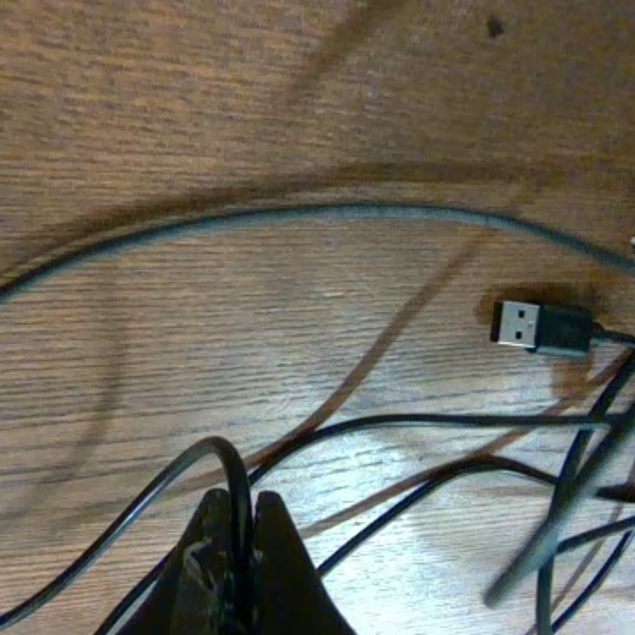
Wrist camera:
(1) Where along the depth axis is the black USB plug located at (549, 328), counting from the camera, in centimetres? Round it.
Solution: 16
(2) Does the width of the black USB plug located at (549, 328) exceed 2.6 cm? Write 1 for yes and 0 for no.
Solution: 0
